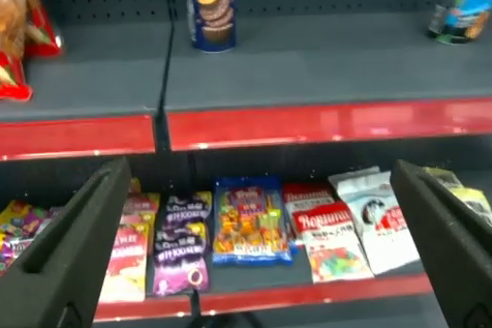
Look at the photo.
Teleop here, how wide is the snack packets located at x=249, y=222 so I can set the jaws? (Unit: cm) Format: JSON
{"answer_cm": 15.3}
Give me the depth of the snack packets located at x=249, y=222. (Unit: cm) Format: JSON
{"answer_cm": 71.6}
